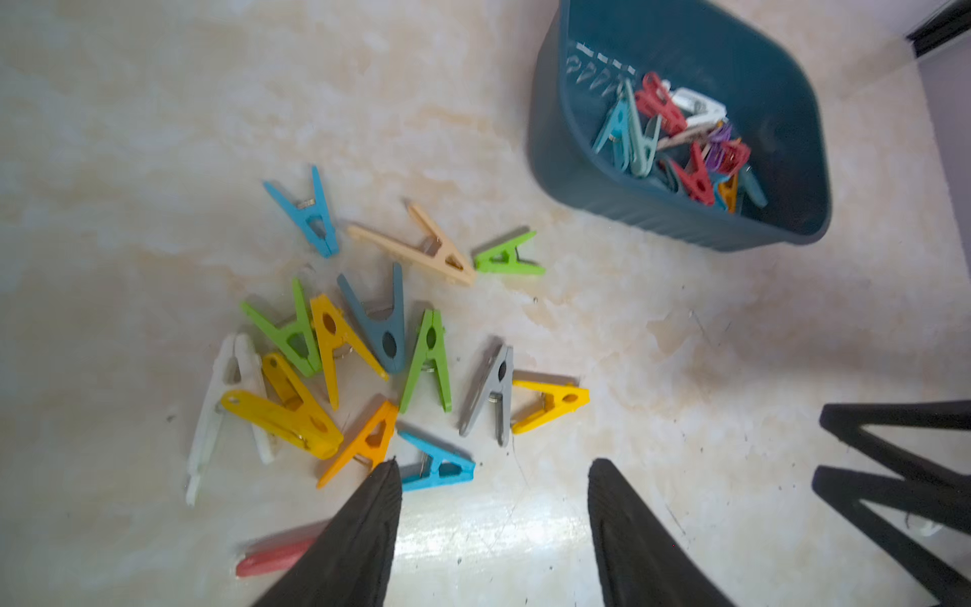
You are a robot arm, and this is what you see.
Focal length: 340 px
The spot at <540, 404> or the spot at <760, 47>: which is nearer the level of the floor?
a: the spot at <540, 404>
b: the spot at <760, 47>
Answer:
a
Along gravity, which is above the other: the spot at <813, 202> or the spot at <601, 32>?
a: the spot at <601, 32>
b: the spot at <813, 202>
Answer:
b
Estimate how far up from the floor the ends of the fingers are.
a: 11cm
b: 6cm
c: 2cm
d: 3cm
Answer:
a
